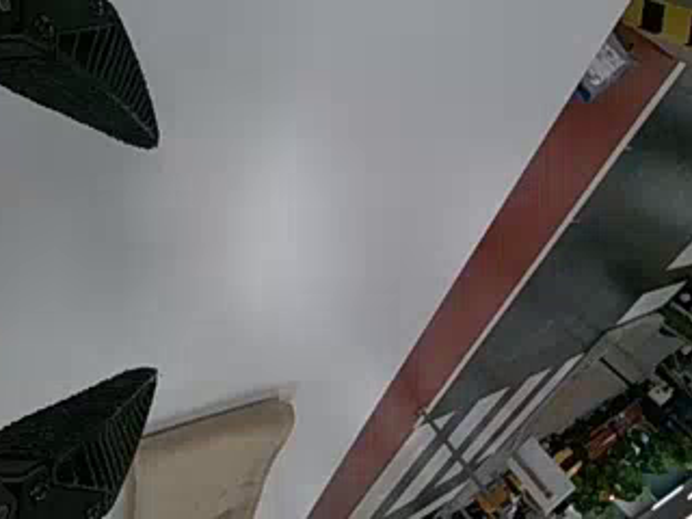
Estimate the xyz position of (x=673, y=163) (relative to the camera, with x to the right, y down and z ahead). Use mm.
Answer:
(2349, -692, 3357)

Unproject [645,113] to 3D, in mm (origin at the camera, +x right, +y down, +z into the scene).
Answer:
(1638, -800, 2558)

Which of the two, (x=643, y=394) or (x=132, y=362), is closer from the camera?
(x=132, y=362)

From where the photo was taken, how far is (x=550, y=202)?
8.606 feet

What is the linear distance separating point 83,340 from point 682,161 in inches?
162.45

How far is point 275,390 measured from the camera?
542mm

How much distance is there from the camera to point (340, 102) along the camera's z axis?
330 mm

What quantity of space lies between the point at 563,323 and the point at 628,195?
5.069ft

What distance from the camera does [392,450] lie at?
12.821ft

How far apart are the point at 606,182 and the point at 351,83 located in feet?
9.991

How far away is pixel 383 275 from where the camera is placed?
0.510 meters

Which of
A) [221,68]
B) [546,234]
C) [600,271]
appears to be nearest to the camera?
[221,68]

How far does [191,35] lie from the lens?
0.246 metres

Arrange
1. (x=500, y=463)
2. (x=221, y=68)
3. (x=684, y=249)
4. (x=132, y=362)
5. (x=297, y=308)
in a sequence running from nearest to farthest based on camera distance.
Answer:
(x=221, y=68), (x=132, y=362), (x=297, y=308), (x=684, y=249), (x=500, y=463)

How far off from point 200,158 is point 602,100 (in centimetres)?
243.6

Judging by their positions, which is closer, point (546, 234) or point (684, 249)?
point (546, 234)

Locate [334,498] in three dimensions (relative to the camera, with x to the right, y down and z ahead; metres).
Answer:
(-0.100, 1.993, 3.895)

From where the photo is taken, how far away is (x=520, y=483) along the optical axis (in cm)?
714.2

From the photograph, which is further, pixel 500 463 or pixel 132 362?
pixel 500 463

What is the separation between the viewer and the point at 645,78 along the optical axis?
2337 millimetres

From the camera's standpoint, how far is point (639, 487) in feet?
28.351

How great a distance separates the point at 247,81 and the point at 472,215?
330mm

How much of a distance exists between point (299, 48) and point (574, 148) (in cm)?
243.9
